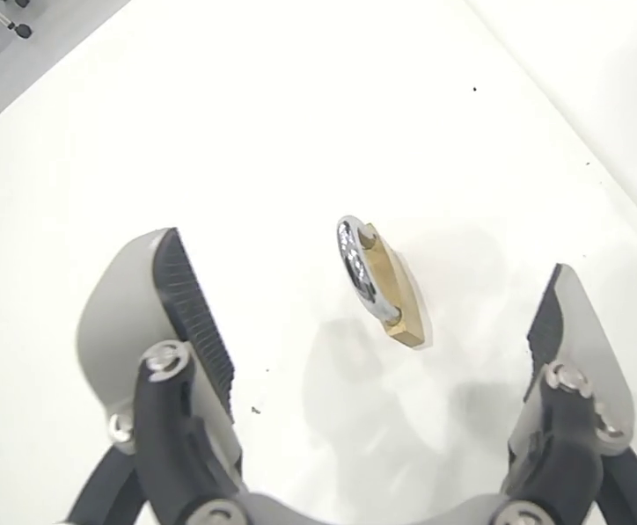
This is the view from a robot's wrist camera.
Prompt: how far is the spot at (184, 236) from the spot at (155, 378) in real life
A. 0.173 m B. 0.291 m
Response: A

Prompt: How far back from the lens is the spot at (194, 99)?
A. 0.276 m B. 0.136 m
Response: A

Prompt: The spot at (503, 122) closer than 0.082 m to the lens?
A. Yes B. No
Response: B

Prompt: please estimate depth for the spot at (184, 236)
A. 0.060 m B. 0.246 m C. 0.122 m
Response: B

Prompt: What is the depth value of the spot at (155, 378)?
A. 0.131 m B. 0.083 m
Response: B

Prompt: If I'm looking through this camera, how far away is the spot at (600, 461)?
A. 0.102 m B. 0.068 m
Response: B

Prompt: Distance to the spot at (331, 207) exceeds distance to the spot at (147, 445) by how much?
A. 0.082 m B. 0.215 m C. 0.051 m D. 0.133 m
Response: D

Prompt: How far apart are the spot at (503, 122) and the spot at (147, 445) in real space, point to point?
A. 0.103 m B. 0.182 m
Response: B

